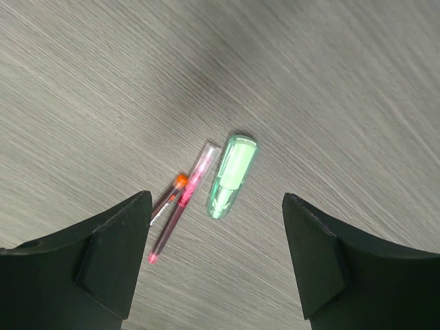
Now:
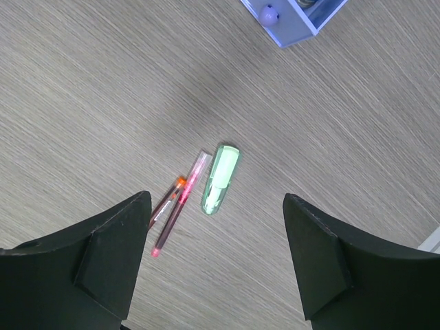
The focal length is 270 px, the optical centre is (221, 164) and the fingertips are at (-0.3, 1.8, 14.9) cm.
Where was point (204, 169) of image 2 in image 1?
[210, 165]
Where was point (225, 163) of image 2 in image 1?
[236, 161]
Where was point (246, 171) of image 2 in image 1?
[265, 167]
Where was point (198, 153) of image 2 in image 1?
[203, 145]
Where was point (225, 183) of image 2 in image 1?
[237, 184]
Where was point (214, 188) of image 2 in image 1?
[222, 189]
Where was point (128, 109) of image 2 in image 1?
[108, 89]
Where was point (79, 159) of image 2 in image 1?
[50, 153]
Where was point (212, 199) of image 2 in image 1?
[220, 202]
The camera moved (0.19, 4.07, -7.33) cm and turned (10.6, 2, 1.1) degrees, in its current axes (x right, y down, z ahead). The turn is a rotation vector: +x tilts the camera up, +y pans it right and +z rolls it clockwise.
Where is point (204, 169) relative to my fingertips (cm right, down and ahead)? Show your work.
Match in image 1: (210, 165)
Lens distortion: small
Without the rotation = (210, 165) rotated by (-10.6, -2, -1.1) degrees = (201, 216)
Shift in y = 216 - 169 = 47 px
Pixels from centre = 216 - 164 = 52 px
Depth = (focal length * move down - pixels from centre * move ahead) / shift = (270 * 4.07 - 52 * (-7.33)) / 47 = (1098.9 - (-381.16)) / 47 = 1480.06 / 47 = 31.5 cm
Right of the camera = (x - centre x) * depth / focal length = (204 - 221) * 31.5 / 270 = -2.0 cm
Down from the camera = (y - centre y) * depth / focal length = (169 - 164) * 31.5 / 270 = 0.6 cm
From the fingertips = (right, down, depth) - fingertips = (-2.0, 0.6, 31.5) - (-0.3, 1.8, 14.9) = (-1.7, -1.2, 16.6) cm
If I closed now, would that point be between the fingertips? no
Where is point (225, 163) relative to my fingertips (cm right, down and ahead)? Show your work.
Match in image 1: (236, 161)
Lens distortion: small
Without the rotation = (236, 161) rotated by (-10.6, -2, -1.1) degrees = (227, 211)
Shift in y = 211 - 163 = 48 px
Pixels from centre = 211 - 164 = 47 px
Depth = (focal length * move down - pixels from centre * move ahead) / shift = (270 * 4.07 - 47 * (-7.33)) / 48 = (1098.9 - (-344.51)) / 48 = 1443.41 / 48 = 30.1 cm
Right of the camera = (x - centre x) * depth / focal length = (225 - 221) * 30.1 / 270 = 0.4 cm
Down from the camera = (y - centre y) * depth / focal length = (163 - 164) * 30.1 / 270 = -0.1 cm
From the fingertips = (right, down, depth) - fingertips = (0.4, -0.1, 30.1) - (-0.3, 1.8, 14.9) = (0.7, -1.9, 15.2) cm
If I closed now, would that point be between the fingertips? no
